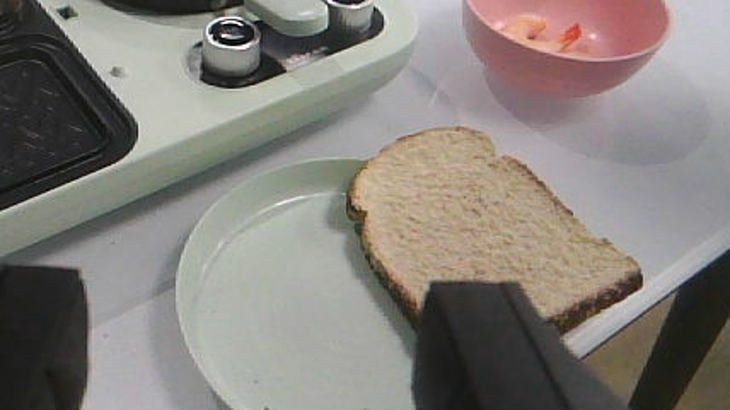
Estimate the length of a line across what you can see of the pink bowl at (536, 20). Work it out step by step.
Real size: about 13.3 cm
Edge pixels: (464, 20), (669, 20)
Apparent size = 669 - 464 = 205 px
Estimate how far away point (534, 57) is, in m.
0.521
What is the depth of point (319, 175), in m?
0.491
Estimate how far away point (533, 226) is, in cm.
44.5
